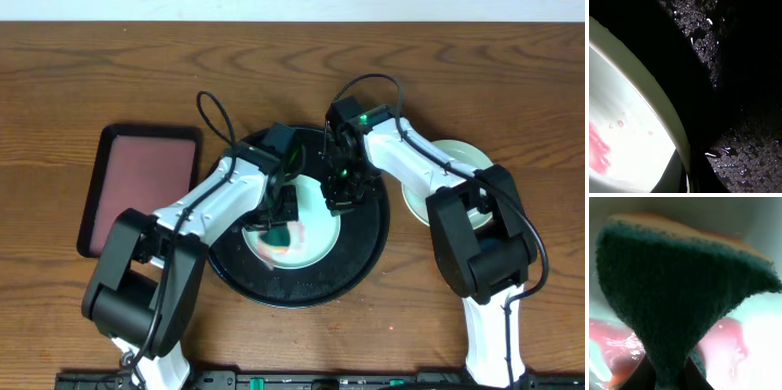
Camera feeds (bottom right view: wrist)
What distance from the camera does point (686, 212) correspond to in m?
0.077

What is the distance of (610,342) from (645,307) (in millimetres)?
45

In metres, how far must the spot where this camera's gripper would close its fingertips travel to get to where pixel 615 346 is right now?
0.030

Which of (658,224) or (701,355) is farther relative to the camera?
(701,355)

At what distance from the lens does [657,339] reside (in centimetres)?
7.1

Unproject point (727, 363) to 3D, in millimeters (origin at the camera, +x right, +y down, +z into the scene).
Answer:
(29, 49, 123)

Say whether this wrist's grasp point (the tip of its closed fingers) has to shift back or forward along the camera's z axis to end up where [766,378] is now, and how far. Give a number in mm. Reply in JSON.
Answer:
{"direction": "forward", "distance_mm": 37}

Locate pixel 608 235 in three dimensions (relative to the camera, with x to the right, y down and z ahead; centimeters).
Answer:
(-3.1, -2.3, 6.7)

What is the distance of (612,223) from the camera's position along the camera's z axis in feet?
0.222

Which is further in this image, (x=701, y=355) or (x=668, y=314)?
(x=701, y=355)

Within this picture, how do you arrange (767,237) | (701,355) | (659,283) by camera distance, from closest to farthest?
1. (659,283)
2. (767,237)
3. (701,355)

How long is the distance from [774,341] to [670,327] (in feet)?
0.275

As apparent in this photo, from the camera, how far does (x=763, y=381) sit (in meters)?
0.132

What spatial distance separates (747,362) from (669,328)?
0.082 meters

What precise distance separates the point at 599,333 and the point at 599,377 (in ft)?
0.109

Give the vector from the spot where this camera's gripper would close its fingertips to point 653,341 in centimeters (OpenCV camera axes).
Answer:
(-0.2, -1.4, -2.3)

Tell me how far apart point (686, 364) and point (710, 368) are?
58mm

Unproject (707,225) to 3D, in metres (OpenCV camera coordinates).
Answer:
(0.010, -0.031, 0.081)

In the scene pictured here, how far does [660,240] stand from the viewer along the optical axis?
6.4 centimetres

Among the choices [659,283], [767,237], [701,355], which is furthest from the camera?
[701,355]

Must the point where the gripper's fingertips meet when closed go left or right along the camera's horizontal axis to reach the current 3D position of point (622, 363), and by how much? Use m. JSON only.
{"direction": "left", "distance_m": 0.027}

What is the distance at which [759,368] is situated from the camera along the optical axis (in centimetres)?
12.9

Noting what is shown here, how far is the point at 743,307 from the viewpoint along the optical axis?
104 mm

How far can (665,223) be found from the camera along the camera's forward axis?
72 millimetres

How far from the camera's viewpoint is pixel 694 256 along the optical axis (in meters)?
0.066

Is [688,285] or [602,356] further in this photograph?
[602,356]
